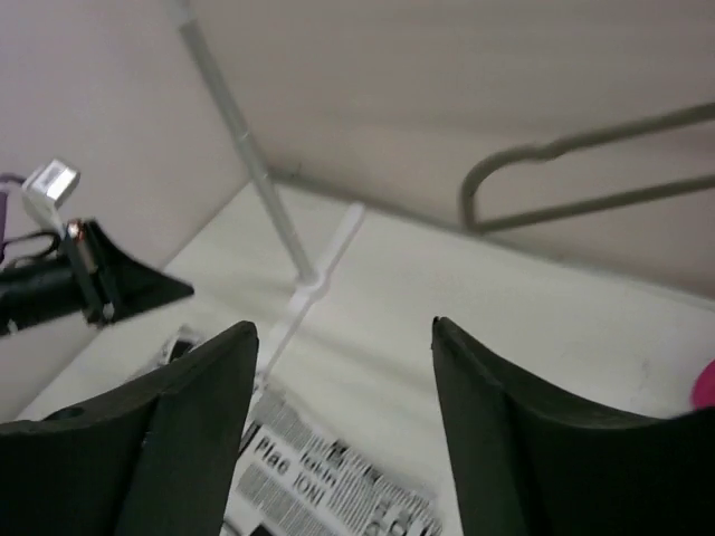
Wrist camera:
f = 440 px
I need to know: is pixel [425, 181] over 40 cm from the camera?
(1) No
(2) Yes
(2)
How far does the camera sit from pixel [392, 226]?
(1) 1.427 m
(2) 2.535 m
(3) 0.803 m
(3)
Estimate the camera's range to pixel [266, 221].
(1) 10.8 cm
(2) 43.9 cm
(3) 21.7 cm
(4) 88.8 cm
(4)
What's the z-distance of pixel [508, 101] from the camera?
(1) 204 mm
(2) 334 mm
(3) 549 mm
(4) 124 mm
(3)
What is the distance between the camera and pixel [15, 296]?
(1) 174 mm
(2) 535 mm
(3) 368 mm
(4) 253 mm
(3)
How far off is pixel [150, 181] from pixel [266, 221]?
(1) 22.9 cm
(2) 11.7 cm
(1)
